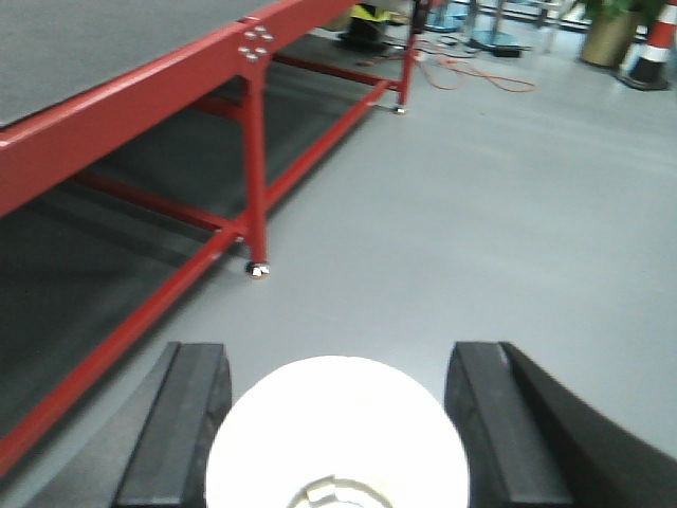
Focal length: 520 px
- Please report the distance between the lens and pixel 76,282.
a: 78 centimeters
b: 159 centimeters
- b
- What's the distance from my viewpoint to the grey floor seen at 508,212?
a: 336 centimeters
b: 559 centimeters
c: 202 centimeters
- c
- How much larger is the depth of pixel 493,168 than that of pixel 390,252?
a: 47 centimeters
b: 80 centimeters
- a
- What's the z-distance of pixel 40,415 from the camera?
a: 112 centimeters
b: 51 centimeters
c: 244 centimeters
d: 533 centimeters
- a
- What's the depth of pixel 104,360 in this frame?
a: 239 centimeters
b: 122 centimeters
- b
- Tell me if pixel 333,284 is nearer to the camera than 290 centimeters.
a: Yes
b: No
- a
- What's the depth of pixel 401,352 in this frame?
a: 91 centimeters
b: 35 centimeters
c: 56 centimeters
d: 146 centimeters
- d
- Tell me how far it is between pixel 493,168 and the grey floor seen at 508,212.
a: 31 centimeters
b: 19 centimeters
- a
